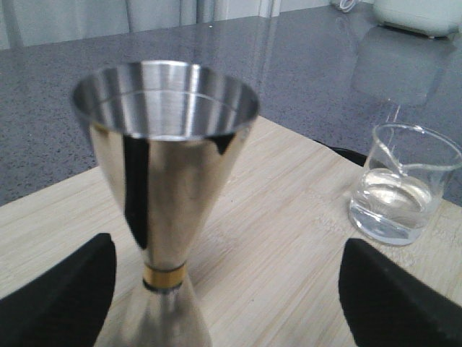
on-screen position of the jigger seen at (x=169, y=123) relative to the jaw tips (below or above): Above.
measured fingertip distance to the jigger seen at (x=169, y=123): 4.9 cm.
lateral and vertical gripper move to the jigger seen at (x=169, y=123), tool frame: Left 2.0 cm; up 4.2 cm.
